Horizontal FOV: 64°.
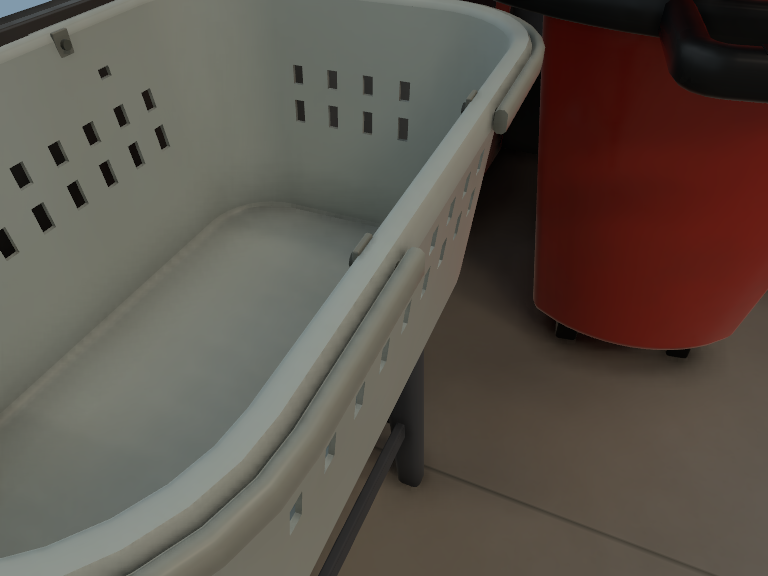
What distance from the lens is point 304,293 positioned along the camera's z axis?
410 millimetres

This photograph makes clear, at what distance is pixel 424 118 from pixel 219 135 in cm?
15.3

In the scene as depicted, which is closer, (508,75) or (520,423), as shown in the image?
(508,75)

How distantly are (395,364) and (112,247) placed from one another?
207 mm

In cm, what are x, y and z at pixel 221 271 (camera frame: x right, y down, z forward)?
(-11.3, -1.1, 42.9)

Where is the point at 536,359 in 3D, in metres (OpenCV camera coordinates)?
(0.175, 0.082, 0.709)

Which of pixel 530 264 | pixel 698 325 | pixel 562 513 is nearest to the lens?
pixel 562 513

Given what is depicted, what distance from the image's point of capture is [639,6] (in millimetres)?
374

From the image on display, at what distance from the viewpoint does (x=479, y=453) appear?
612mm

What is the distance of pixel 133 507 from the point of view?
0.117 m

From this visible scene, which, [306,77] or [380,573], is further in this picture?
[380,573]

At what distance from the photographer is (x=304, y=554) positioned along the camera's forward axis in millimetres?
238

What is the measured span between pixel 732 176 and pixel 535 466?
31.2cm

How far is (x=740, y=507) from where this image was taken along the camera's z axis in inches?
22.29

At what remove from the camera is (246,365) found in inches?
14.23

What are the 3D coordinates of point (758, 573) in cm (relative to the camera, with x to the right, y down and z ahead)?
(31.5, 24.0, 52.0)

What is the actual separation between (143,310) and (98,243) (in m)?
0.052

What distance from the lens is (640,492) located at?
22.78 inches

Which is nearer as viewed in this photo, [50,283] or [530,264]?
[50,283]

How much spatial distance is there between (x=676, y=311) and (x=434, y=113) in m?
0.355

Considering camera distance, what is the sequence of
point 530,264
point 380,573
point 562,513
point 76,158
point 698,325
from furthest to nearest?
1. point 530,264
2. point 698,325
3. point 562,513
4. point 380,573
5. point 76,158

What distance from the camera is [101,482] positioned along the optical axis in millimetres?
303

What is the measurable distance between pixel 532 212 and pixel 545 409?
38.1 centimetres
